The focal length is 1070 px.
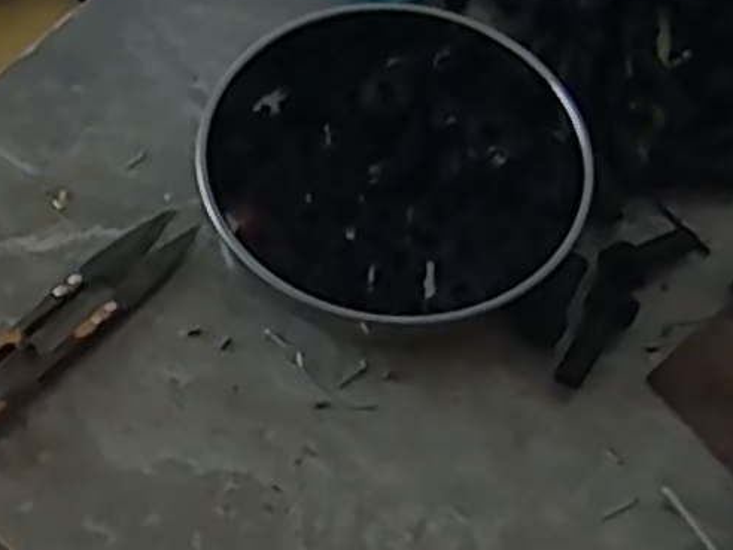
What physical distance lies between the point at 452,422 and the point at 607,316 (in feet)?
0.227

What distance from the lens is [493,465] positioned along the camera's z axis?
362 mm

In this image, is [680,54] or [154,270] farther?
[680,54]

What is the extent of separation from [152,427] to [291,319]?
62mm

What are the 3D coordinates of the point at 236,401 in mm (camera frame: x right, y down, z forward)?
(-45, 43, 366)

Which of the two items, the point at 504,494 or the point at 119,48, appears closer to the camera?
the point at 504,494

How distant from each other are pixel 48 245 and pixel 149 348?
60mm

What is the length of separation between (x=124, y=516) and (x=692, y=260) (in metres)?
0.230

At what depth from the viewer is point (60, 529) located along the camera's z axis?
340 mm

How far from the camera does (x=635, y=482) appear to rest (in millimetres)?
362

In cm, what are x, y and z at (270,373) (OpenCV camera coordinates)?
(-3.3, 3.4, 37.2)

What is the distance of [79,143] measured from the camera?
420 millimetres

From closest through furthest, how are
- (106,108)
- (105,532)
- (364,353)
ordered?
1. (105,532)
2. (364,353)
3. (106,108)

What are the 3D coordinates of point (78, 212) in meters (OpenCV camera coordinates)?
(-0.109, -0.023, 0.404)

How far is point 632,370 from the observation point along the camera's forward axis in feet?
1.265

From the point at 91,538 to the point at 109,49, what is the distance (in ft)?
0.684

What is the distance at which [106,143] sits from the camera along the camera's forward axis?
0.422m

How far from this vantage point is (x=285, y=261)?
377mm

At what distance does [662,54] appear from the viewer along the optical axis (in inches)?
17.83

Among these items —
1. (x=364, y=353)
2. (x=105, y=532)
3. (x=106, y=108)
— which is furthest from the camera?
(x=106, y=108)

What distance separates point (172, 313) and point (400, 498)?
0.343 feet

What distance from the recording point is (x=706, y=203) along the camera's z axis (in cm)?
42.7

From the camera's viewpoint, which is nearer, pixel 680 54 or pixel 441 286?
pixel 441 286
